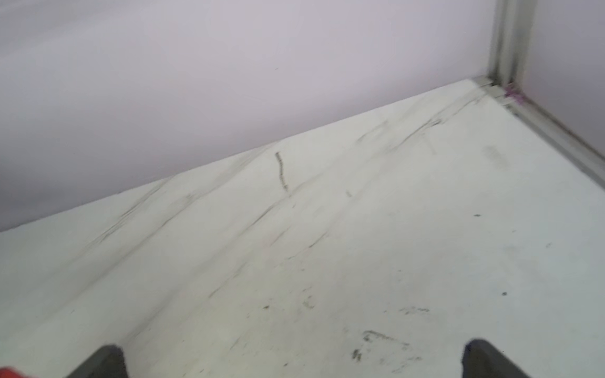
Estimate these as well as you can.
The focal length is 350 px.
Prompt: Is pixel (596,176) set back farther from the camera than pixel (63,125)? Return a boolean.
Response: false

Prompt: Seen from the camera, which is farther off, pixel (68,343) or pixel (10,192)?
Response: pixel (10,192)

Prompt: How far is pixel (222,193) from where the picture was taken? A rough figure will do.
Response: 424 millimetres

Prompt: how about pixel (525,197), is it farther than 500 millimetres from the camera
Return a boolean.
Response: false

